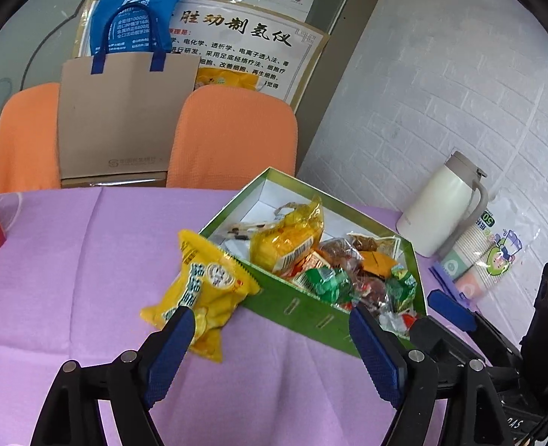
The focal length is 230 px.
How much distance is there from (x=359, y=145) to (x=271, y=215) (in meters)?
0.593

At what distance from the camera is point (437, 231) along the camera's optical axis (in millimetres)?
439

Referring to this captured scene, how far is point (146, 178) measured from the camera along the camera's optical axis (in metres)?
0.629

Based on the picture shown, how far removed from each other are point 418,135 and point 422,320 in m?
0.670

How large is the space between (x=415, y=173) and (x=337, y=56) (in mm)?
618

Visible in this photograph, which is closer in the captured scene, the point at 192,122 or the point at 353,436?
the point at 353,436

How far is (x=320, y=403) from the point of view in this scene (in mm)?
177

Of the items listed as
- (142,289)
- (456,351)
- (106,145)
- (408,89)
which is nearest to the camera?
(456,351)

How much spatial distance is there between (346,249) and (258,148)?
43.8 cm

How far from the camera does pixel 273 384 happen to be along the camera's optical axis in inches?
7.19

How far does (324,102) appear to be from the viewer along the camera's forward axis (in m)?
0.939

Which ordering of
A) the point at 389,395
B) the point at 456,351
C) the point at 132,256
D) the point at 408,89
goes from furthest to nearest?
the point at 408,89
the point at 132,256
the point at 456,351
the point at 389,395

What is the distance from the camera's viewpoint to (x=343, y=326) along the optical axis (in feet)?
0.674

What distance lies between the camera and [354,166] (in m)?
0.827

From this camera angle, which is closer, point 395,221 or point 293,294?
point 293,294

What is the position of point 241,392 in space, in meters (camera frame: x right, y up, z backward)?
(-0.030, -0.152, -0.167)

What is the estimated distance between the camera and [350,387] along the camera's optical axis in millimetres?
198

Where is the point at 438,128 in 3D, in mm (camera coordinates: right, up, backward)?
(467, 283, -502)

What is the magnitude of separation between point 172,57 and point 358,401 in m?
0.811

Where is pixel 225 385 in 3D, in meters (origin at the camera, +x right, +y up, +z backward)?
(-0.044, -0.145, -0.169)

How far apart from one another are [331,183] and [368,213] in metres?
0.426

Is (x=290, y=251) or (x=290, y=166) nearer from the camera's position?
(x=290, y=251)

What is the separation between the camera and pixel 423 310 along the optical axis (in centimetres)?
23.4
